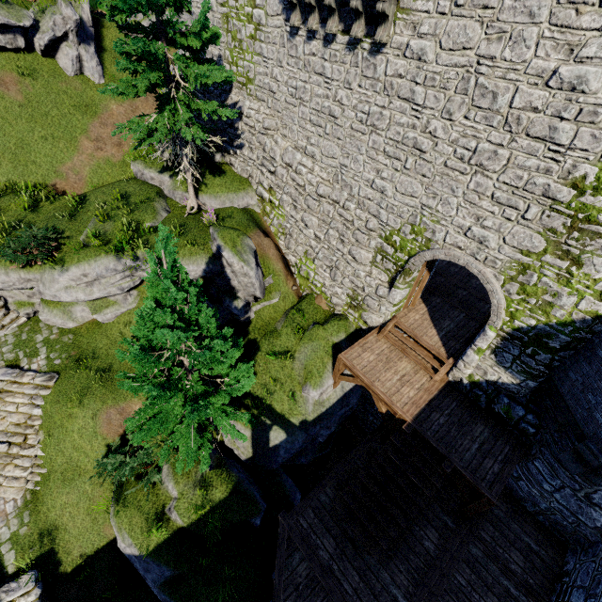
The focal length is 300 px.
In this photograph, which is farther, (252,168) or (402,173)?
(252,168)

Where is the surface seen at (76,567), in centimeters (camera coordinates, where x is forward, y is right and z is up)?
(979, -730, -867)

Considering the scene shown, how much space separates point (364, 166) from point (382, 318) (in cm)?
581

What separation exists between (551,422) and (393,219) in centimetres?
761

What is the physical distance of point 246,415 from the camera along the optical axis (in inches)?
397

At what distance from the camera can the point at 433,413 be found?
994 cm

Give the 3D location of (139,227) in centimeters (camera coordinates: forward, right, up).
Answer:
(1269, -680, 311)

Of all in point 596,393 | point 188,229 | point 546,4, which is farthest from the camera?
point 188,229

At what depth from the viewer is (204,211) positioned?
14391 millimetres

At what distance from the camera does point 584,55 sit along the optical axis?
5.54 metres

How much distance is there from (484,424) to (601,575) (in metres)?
3.97

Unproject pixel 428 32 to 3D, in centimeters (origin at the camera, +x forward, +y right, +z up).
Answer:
(723, 306, 645)

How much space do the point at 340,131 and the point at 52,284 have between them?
12.0m

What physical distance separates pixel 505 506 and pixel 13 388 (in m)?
17.5

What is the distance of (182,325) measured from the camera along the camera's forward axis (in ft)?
22.6

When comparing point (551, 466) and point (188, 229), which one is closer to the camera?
point (551, 466)

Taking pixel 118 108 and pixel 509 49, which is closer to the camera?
pixel 509 49

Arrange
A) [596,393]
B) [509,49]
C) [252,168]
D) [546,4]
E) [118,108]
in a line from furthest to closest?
[118,108] → [252,168] → [596,393] → [509,49] → [546,4]

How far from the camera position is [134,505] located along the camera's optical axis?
970cm

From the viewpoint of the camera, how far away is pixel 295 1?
9250 mm

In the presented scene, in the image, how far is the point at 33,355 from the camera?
11.6m

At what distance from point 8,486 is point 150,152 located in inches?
575

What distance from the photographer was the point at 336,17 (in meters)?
8.61
